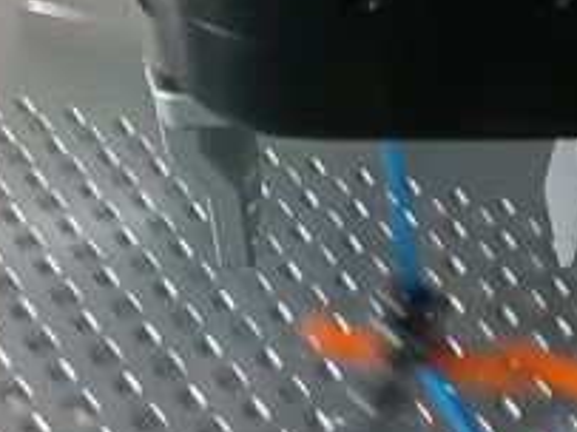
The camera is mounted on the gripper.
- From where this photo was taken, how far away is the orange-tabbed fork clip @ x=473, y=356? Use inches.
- 11.5 inches
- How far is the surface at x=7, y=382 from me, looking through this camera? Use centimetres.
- 26.5 centimetres
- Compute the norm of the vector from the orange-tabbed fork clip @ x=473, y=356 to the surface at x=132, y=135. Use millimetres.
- 161 millimetres
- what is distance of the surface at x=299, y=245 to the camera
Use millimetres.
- 319 millimetres
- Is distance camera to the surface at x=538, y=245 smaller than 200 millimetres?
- no
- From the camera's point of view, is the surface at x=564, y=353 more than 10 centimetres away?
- yes
